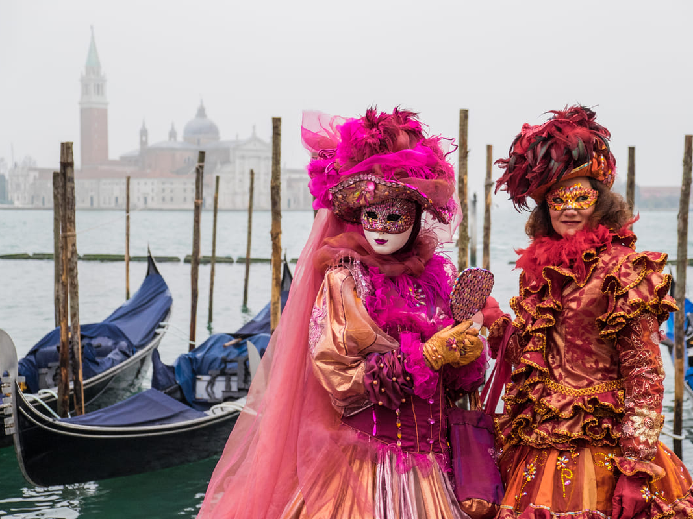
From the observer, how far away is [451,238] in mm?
2146

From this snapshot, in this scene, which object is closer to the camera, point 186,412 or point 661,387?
point 661,387

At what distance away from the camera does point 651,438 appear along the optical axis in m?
1.72

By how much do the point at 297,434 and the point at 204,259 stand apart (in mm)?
25115

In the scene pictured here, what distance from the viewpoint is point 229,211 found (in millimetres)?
71239

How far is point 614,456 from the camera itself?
1.78 metres

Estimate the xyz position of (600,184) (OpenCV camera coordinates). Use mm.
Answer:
(620, -183, 1909)

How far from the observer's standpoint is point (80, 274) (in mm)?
24148

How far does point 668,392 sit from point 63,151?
248 inches

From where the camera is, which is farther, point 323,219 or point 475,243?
point 475,243

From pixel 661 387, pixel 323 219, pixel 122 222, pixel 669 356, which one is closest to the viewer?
pixel 661 387

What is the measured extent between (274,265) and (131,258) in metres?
22.4

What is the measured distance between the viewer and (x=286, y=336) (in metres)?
2.03

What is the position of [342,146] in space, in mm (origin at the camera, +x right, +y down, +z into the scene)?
(-10, -285, 1974)

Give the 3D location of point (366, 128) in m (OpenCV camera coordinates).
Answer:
(0.05, -0.33, 1.95)

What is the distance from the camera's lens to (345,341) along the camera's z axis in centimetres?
186

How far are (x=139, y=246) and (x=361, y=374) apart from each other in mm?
36666

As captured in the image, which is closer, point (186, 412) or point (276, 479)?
point (276, 479)

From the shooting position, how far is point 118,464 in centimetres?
477

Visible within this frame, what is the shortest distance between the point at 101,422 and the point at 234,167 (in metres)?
69.8

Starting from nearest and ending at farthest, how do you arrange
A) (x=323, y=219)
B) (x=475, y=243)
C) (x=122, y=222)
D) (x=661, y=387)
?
(x=661, y=387), (x=323, y=219), (x=475, y=243), (x=122, y=222)

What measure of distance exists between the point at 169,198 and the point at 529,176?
73450 mm

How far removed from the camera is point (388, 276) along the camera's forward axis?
1991 millimetres
